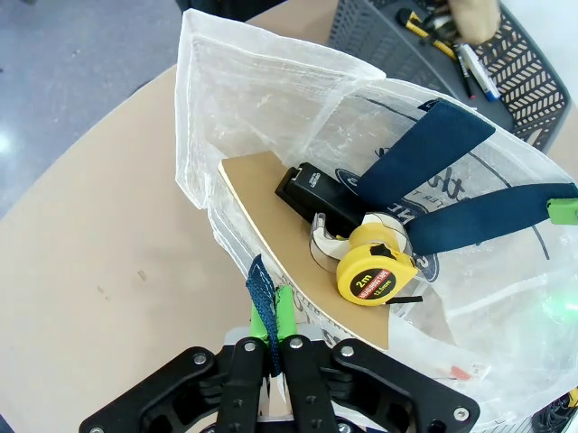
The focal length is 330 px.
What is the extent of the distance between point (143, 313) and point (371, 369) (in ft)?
1.047

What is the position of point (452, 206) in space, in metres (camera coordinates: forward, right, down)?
(0.222, 0.122, -0.011)

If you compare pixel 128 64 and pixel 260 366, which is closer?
pixel 260 366

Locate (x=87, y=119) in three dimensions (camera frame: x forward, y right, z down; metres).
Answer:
(1.204, -0.886, -0.448)

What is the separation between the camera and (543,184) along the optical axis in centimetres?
15.7

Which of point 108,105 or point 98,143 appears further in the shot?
point 108,105

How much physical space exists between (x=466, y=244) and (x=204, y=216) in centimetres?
26.6

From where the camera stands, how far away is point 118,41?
4.089 ft

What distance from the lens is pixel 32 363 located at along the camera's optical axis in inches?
12.18

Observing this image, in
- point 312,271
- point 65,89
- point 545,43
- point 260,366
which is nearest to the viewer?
point 260,366

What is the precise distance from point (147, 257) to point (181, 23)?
1.392 m

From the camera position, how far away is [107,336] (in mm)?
329

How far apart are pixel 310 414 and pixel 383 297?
0.659 feet

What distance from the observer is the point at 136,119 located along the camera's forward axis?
0.355 m

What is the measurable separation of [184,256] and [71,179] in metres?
0.177

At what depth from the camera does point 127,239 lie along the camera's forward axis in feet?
1.126

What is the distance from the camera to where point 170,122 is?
0.361 m

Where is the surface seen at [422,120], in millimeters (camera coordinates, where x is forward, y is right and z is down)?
(173, 77, -58)

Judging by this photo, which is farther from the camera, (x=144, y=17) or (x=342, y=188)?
(x=144, y=17)

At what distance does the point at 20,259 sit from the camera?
1.051ft

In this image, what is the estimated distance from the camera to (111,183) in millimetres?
346

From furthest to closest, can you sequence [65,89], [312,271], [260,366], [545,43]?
1. [65,89]
2. [545,43]
3. [312,271]
4. [260,366]
